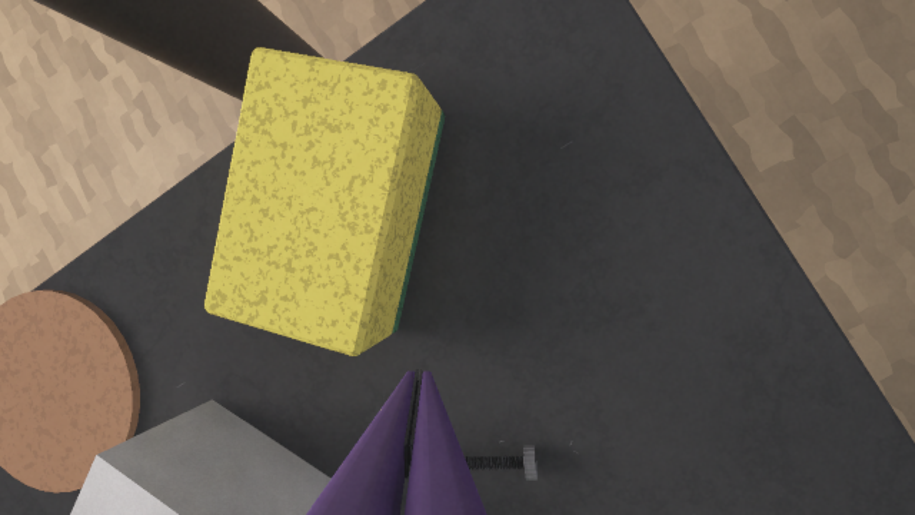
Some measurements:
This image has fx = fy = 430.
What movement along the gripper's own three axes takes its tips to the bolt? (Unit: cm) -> You'd move 3.1 cm to the right, 5.4 cm down and 2.6 cm forward.
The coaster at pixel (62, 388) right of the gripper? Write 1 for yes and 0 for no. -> 0
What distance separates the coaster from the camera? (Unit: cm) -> The camera is 20.8 cm from the coaster.
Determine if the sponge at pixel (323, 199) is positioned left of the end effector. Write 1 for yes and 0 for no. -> 1
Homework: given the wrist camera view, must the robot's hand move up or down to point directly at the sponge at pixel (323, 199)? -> Up, toward the sponge at pixel (323, 199).
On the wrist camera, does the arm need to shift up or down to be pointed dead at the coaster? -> Down, in the image.
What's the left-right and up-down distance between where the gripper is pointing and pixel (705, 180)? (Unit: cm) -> Move the gripper 10.1 cm to the right and 5.0 cm up.
